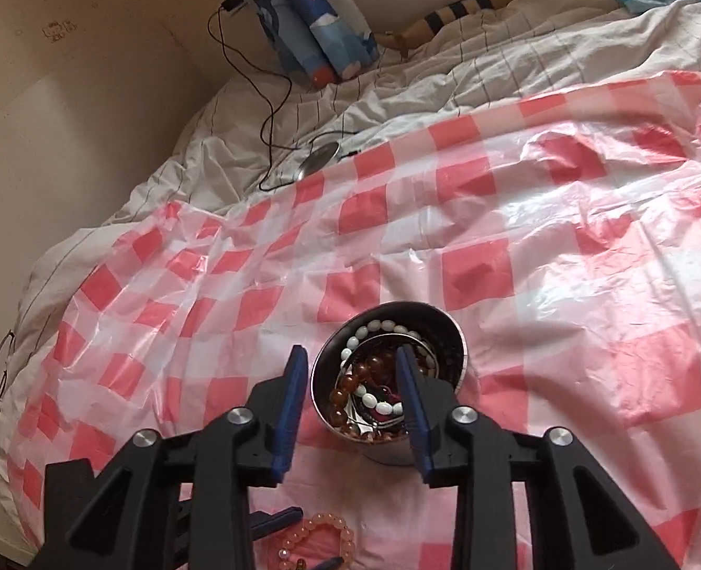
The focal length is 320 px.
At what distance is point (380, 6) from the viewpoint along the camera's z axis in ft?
2.007

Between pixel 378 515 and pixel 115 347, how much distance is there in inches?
14.96

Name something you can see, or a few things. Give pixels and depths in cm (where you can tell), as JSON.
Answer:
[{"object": "black cable", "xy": [275, 104]}, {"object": "tin", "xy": [448, 339], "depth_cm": 18.3}, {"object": "blue patterned pillow", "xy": [309, 4], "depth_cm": 52.0}, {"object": "white quilt", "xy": [455, 66], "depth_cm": 48.2}]

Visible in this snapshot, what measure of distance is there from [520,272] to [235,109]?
0.728 m

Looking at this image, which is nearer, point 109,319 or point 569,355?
point 569,355

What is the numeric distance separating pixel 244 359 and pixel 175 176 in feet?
1.615

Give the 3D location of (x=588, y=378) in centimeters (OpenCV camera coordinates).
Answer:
(12.6, 5.1, 13.2)

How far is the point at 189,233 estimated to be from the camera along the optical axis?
1.708ft

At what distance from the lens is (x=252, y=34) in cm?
73.3

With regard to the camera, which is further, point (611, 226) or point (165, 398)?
point (165, 398)

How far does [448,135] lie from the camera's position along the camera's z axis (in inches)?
13.28

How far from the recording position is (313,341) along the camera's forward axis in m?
0.269

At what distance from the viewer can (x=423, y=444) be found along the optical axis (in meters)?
0.074

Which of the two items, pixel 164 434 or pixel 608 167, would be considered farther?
pixel 164 434

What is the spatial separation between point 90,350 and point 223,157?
48.8cm

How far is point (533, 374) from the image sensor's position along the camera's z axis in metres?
0.162

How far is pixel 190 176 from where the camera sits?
0.580 metres

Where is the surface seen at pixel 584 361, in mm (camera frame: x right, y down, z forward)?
(129, 43, 140)
